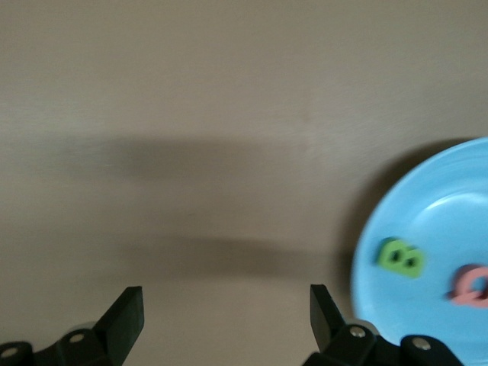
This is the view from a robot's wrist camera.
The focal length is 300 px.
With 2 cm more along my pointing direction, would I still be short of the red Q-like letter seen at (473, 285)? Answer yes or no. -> yes
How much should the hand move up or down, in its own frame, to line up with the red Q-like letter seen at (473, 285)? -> down 2.3 cm
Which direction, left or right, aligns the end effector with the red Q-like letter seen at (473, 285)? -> right
